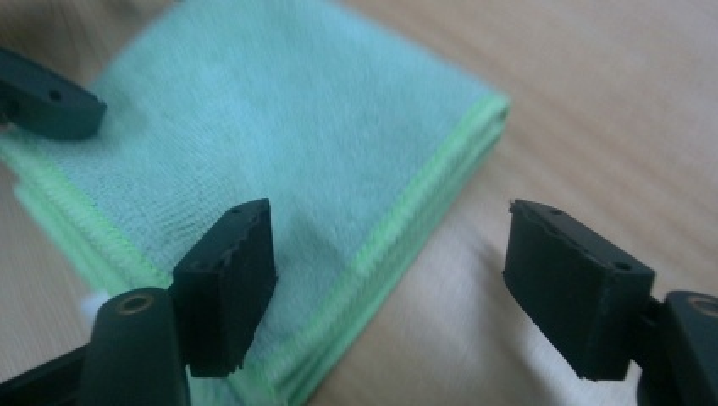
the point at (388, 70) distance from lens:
0.11 meters
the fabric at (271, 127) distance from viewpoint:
0.11 meters
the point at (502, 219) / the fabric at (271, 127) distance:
0.08 meters
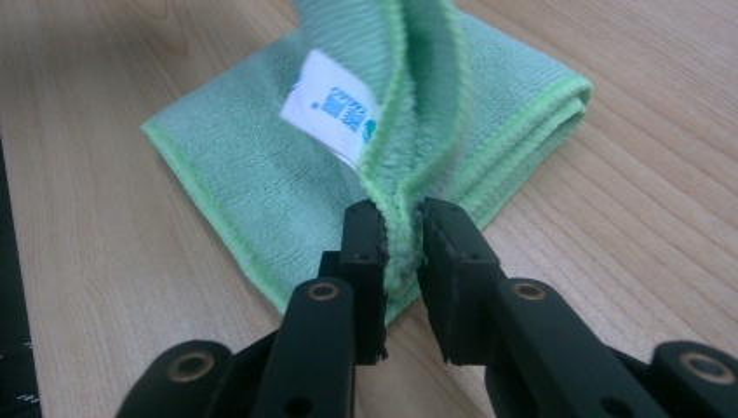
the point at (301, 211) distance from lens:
0.13 meters
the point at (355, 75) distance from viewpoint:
0.09 meters
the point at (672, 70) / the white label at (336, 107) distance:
0.14 meters
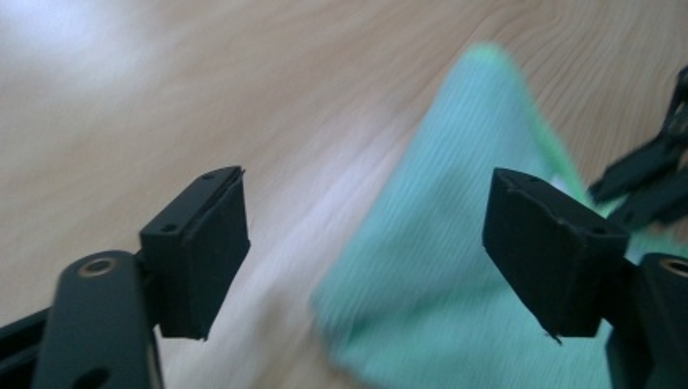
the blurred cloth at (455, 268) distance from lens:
0.15 meters
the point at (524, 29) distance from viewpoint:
0.24 meters
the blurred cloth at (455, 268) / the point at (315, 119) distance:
0.10 meters
